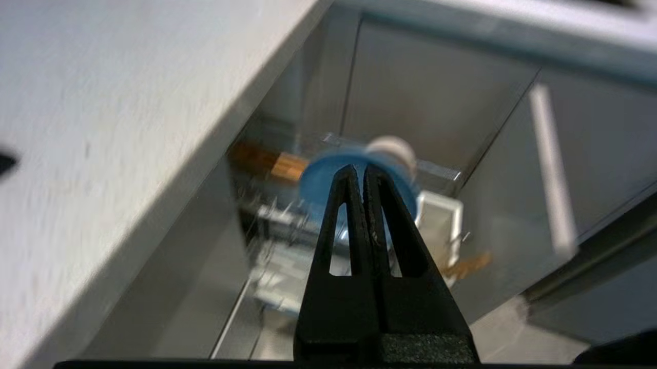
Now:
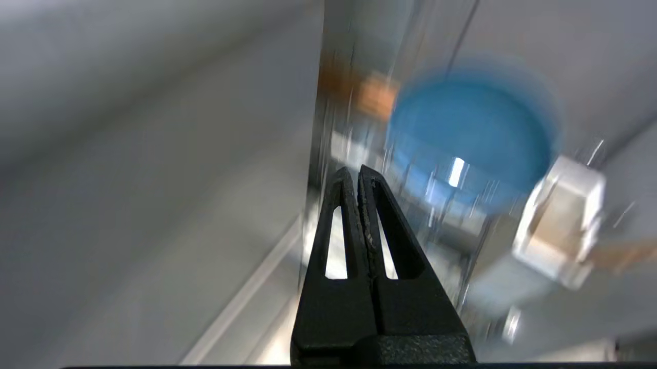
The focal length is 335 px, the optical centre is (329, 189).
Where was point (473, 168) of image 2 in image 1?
hidden
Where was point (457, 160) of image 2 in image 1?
hidden
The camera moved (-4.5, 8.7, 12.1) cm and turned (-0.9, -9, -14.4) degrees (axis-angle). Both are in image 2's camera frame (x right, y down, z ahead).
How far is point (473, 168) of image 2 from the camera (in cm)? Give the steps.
Same point in image 1: hidden, so can't triangulate
Depth: about 46.4 cm
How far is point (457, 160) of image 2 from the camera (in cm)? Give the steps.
Same point in image 1: hidden, so can't triangulate
Depth: about 47.0 cm
